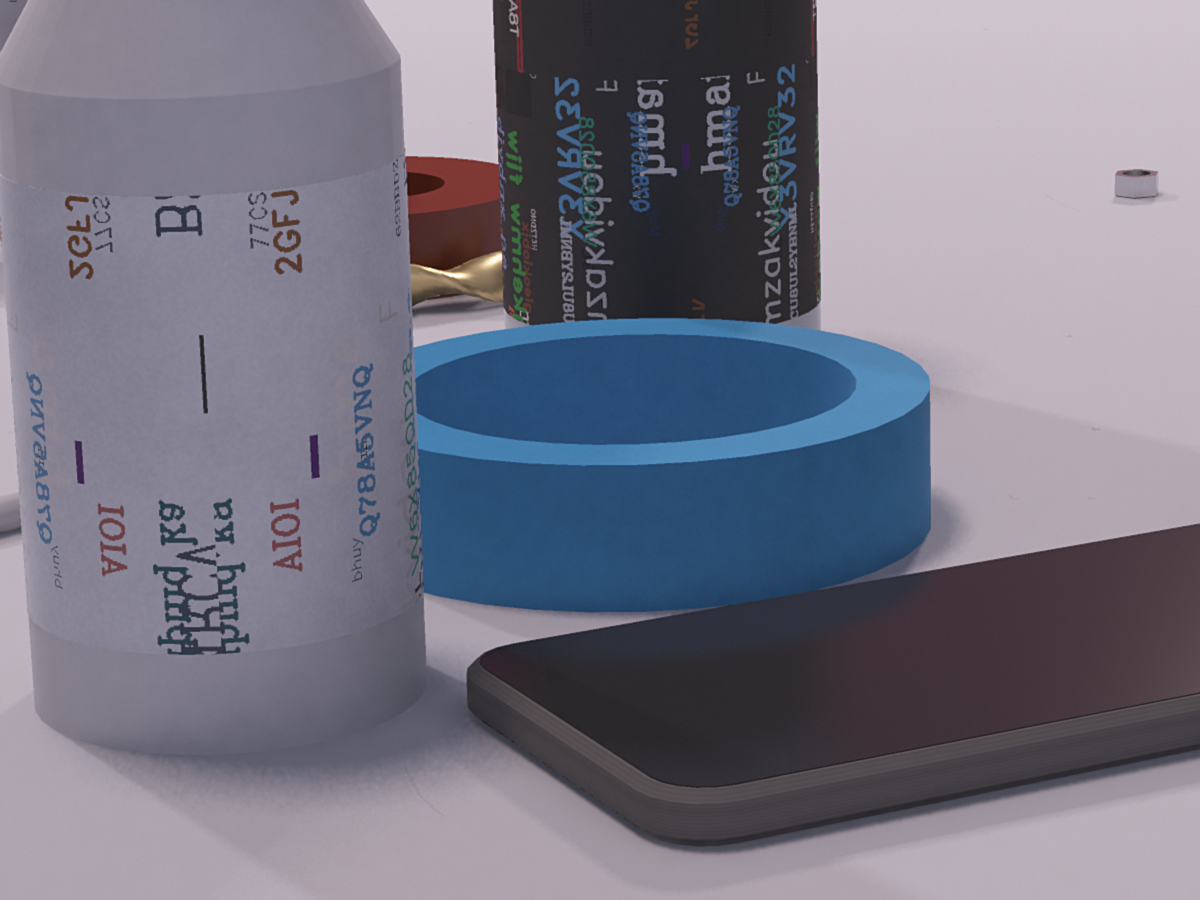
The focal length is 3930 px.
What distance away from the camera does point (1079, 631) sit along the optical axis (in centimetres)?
57.5

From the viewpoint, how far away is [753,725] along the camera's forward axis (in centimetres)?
53.9

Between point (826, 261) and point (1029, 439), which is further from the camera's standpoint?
point (826, 261)

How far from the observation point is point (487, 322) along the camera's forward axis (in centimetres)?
81.6

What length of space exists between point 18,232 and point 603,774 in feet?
0.371

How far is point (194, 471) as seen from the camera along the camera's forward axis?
0.548 m

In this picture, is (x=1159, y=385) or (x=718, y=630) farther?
(x=1159, y=385)

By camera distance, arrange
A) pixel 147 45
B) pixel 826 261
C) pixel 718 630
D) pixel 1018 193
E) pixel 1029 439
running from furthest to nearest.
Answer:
pixel 1018 193 → pixel 826 261 → pixel 1029 439 → pixel 718 630 → pixel 147 45

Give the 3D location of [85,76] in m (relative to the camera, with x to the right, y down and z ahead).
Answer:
(-0.070, -0.051, 0.538)

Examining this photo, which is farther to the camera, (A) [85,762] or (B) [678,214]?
(B) [678,214]

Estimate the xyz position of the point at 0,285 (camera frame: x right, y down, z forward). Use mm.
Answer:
(-132, -36, 865)

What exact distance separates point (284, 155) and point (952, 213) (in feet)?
1.282

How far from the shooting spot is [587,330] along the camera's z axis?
701mm

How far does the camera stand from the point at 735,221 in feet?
2.398

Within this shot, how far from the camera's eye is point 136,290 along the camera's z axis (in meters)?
0.542

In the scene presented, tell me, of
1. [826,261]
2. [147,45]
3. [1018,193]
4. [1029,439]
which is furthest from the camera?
[1018,193]

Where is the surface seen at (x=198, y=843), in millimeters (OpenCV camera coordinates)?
(-54, 52, 524)

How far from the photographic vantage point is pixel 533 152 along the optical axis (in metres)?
0.735

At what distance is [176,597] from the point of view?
21.75 inches

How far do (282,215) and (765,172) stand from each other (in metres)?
0.206

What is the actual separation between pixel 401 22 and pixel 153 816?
0.705 meters

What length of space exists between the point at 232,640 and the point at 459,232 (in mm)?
294

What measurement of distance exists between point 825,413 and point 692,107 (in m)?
0.103
